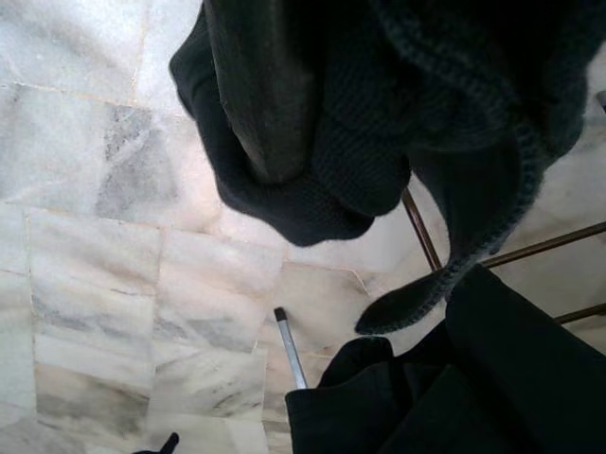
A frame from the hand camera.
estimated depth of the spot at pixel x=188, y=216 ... 79 cm
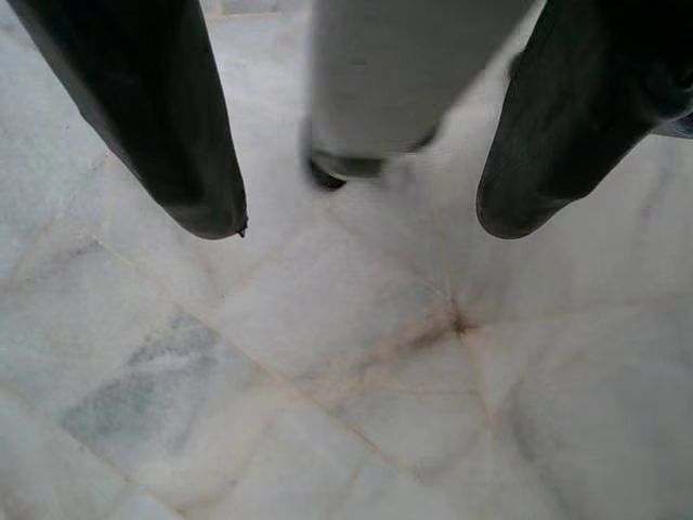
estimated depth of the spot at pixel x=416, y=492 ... 63 cm
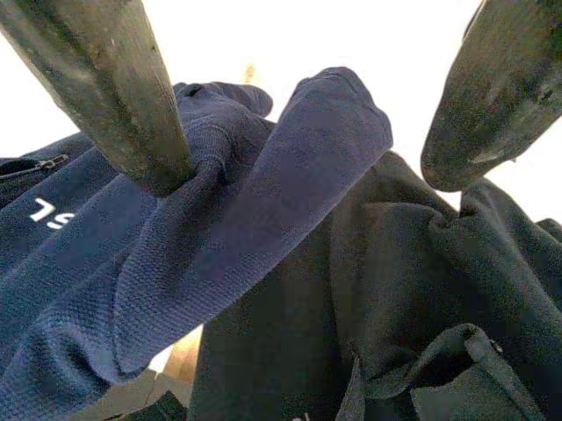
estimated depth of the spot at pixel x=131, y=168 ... 8 cm
